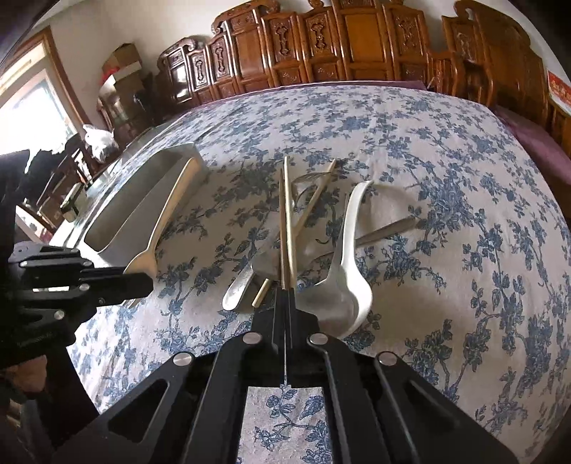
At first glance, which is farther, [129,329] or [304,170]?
[304,170]

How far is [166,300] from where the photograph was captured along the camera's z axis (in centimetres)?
18.6

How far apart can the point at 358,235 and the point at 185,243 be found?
0.592ft

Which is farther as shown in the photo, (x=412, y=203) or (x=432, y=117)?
(x=432, y=117)

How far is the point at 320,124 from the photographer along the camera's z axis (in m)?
0.331

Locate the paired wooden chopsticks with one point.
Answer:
[285, 221]

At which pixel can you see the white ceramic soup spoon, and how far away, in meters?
[348,250], 0.163 meters

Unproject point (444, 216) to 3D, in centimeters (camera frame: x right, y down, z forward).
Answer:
(15.0, -2.3, 16.5)

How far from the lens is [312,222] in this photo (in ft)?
0.661

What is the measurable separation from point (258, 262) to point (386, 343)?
11.1 cm

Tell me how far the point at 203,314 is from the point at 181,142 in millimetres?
480

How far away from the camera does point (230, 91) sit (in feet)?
4.033

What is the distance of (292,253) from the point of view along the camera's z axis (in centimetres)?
16.8

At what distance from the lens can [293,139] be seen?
0.316 metres

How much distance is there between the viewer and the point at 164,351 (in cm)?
15.3

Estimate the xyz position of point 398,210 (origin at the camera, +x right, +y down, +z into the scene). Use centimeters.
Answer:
(10.6, -2.9, 18.4)

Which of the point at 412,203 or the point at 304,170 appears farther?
the point at 304,170

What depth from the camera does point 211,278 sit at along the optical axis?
190 mm

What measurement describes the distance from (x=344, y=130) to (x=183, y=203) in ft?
0.857
